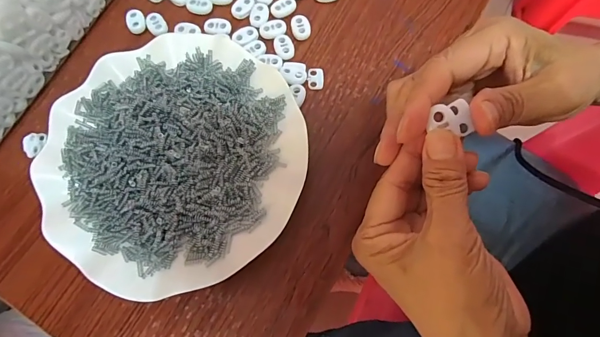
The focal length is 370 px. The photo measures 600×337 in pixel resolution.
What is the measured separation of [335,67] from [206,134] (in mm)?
119

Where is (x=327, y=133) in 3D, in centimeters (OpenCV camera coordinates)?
(2.1, -2.7, 28.4)

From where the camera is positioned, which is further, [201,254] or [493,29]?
[201,254]

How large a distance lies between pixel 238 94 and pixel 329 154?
82 mm

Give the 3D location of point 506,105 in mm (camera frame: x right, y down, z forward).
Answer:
(107, -33, 190)

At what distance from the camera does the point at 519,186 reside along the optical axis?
1.219 ft

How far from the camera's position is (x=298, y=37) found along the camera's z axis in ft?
0.999

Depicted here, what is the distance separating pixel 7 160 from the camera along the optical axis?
0.284 m

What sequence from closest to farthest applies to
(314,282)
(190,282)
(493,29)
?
1. (493,29)
2. (190,282)
3. (314,282)

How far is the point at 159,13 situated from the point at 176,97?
0.097 metres

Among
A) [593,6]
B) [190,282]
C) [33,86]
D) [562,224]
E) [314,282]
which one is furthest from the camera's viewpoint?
[593,6]

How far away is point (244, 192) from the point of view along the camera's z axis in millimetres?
255

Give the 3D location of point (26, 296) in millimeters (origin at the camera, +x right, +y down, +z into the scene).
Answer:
(-191, 89, 255)

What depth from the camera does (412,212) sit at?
0.734 ft

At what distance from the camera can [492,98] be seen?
18.9cm

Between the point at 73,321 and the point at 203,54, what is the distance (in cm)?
21.1

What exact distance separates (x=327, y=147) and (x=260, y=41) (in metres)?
0.106

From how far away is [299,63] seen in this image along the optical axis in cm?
29.5

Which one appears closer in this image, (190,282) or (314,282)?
(190,282)

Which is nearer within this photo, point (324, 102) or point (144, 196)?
point (144, 196)

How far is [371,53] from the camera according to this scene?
30.3cm

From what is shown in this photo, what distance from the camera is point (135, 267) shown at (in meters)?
0.239

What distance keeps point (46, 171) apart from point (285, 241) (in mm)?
176
